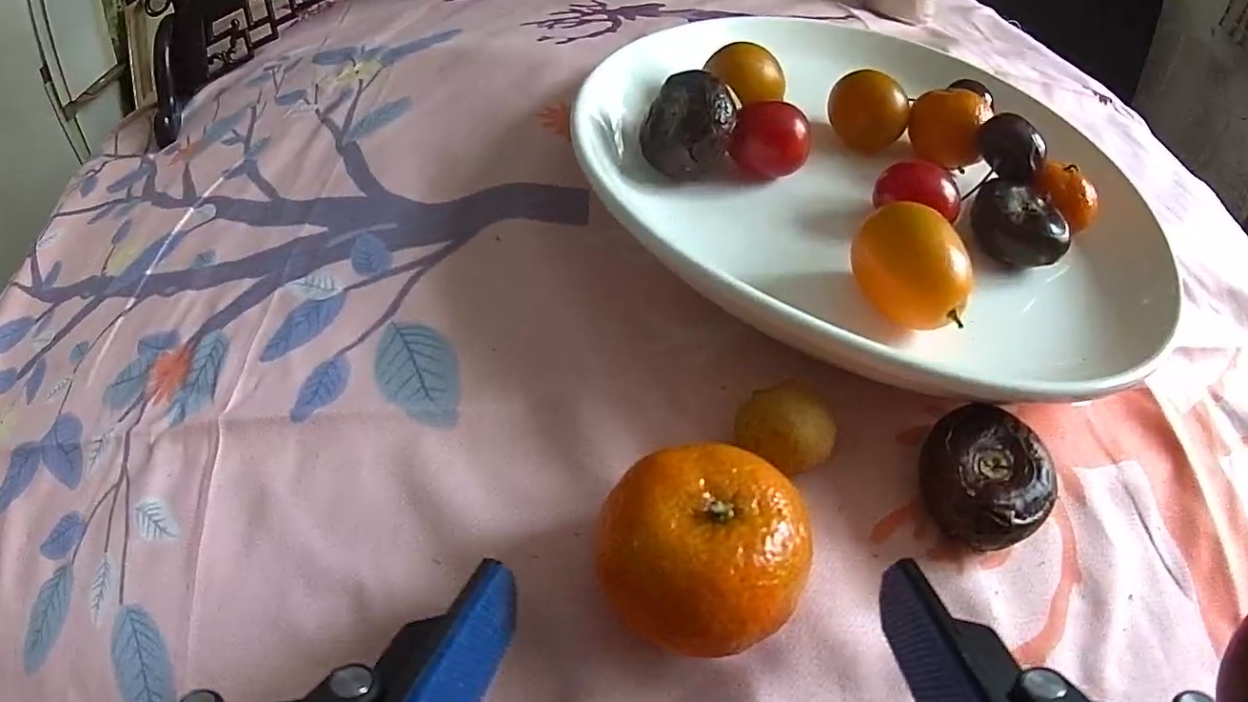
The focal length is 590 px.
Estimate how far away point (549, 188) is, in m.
0.206
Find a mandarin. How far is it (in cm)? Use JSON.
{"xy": [703, 550], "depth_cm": 10.5}
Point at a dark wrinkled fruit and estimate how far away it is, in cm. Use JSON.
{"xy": [986, 477], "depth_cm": 13.6}
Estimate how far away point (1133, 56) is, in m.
0.960
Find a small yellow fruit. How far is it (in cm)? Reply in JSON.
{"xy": [785, 426], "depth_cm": 13.8}
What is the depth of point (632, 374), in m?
0.165
